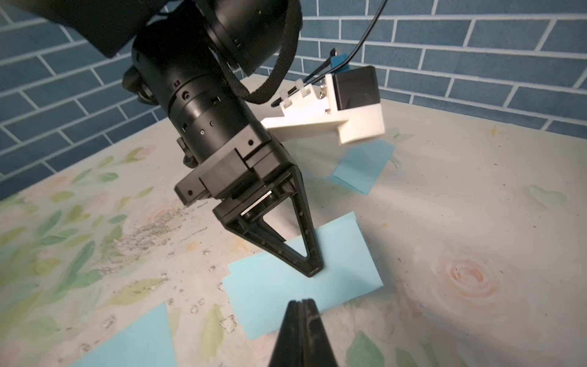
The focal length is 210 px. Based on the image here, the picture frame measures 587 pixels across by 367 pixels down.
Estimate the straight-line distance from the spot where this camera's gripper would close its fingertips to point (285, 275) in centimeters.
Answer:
7.0

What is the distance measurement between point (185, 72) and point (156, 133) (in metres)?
0.43

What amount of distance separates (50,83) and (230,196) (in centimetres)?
57.2

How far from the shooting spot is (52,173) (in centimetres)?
47.0

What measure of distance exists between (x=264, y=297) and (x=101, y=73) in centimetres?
61.7

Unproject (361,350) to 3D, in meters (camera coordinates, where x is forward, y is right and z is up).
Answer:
(0.174, 0.055, -0.127)

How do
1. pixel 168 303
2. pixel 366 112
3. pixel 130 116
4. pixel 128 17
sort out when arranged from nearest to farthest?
pixel 128 17 → pixel 366 112 → pixel 168 303 → pixel 130 116

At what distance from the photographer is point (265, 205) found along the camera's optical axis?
15.4 centimetres

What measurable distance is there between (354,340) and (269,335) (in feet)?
0.25

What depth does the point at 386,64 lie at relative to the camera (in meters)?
0.46

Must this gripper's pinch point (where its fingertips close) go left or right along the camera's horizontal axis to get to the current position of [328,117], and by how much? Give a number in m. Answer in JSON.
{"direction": "right", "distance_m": 0.024}

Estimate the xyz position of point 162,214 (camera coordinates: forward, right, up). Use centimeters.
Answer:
(30.9, -20.2, -3.4)

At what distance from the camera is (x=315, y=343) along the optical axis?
0.221 ft

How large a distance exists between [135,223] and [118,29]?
0.891 ft

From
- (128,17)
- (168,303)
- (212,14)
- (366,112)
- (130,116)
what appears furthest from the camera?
(130,116)

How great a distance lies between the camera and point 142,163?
0.41 metres

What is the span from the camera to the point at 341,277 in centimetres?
16.0

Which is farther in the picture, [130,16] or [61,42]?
[61,42]

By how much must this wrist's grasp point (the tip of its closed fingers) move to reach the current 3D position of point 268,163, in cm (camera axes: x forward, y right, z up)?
(3.6, -1.8, 6.7)

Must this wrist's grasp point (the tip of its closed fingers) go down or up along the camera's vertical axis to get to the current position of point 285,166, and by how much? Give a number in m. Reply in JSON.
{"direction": "up", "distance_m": 0.066}

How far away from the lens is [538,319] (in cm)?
17.4

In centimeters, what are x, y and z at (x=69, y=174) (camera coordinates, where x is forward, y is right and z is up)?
(41.3, -45.6, 3.0)

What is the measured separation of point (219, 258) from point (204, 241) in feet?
0.12

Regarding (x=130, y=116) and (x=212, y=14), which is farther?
(x=130, y=116)

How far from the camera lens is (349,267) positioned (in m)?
0.16

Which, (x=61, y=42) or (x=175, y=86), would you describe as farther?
(x=61, y=42)

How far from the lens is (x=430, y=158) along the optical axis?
1.049 ft
